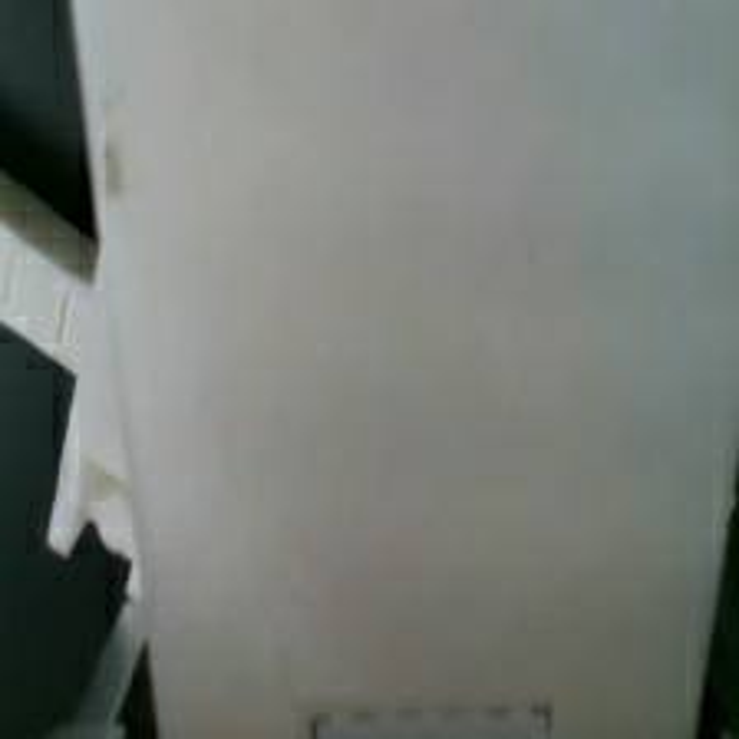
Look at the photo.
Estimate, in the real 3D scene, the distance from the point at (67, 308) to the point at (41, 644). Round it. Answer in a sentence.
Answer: The real-world distance between the point at (67, 308) and the point at (41, 644) is approximately 4 inches.
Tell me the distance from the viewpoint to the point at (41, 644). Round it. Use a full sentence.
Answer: The distance between the camera and the point at (41, 644) comes out to 10 inches.
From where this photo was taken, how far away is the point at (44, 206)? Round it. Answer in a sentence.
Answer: Looking through the camera, the point at (44, 206) is about 8 inches away.
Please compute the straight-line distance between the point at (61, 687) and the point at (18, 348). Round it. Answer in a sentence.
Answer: Measured point to point, the point at (61, 687) and the point at (18, 348) are 4 inches apart.
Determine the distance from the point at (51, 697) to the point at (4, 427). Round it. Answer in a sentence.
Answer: The actual distance between the point at (51, 697) and the point at (4, 427) is close to 3 inches.
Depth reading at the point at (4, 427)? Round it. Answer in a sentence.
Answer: The point at (4, 427) lies at roughly 9 inches from the camera.
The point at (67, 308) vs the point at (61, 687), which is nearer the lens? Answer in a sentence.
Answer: Comparing how far the point at (67, 308) and the point at (61, 687) are from the camera, the nearer is the point at (67, 308).
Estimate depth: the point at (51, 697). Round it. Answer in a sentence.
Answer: In camera coordinates, the point at (51, 697) has a depth of 10 inches.
